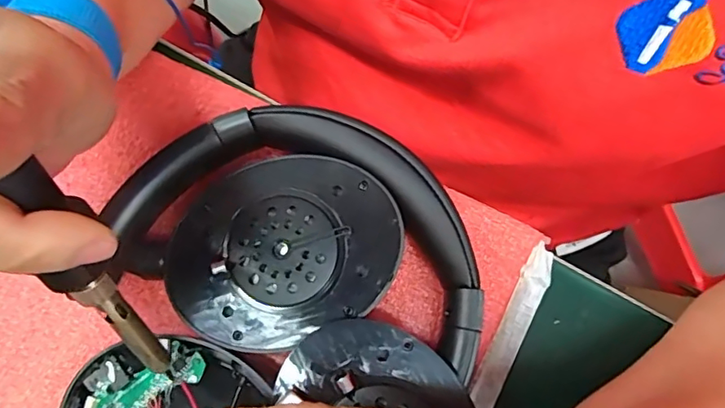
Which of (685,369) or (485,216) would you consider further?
(485,216)

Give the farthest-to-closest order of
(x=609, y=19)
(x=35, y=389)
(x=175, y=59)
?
(x=175, y=59)
(x=35, y=389)
(x=609, y=19)

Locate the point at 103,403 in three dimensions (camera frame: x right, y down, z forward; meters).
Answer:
(-0.098, 0.076, 0.204)

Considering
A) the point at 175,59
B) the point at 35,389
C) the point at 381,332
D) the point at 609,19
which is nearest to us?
the point at 609,19

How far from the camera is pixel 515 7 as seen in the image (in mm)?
190

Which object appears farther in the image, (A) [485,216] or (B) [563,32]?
(A) [485,216]

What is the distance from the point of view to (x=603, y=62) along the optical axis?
0.182 metres

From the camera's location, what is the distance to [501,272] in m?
0.230

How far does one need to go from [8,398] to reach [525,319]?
218mm

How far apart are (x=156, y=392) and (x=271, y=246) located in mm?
71

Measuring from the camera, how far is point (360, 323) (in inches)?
7.71

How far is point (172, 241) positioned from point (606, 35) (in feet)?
0.561

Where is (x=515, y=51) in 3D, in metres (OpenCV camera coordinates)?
(0.057, -0.057, 0.199)

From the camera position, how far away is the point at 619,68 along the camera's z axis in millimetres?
182

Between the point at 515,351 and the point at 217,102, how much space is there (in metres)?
0.175

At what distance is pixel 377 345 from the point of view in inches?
7.60

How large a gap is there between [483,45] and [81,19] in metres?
0.147

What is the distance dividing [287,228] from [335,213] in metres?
0.019

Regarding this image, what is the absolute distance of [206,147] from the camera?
22.2 centimetres

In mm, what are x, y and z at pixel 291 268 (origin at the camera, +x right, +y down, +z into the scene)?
(-27, 24, 202)

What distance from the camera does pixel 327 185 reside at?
0.687 feet

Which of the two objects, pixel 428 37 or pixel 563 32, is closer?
pixel 563 32

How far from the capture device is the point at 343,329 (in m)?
0.196
